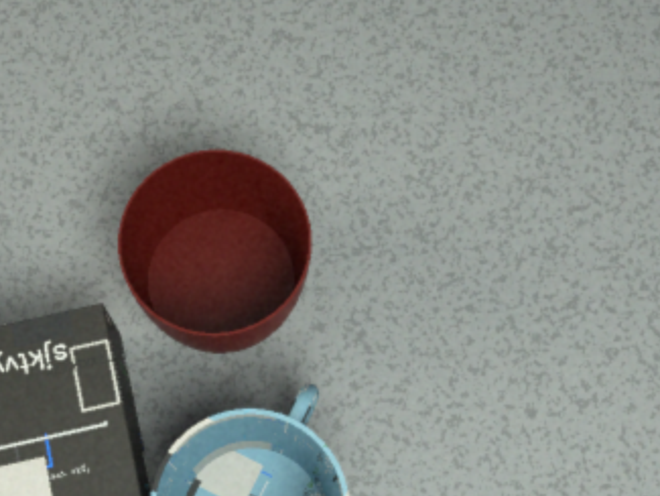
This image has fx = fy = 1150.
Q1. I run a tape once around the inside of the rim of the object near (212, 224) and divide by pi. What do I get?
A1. Approx. 10.3 cm.

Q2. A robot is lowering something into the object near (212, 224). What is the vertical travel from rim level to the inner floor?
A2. Approx. 7.9 cm.

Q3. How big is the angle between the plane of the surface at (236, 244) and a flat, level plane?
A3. Approx. 0°.

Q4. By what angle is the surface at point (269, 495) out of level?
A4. Approx. 0°.

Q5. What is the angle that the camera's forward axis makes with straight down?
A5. Approx. 17°.

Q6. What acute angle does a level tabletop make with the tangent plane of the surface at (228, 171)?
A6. Approx. 87°.

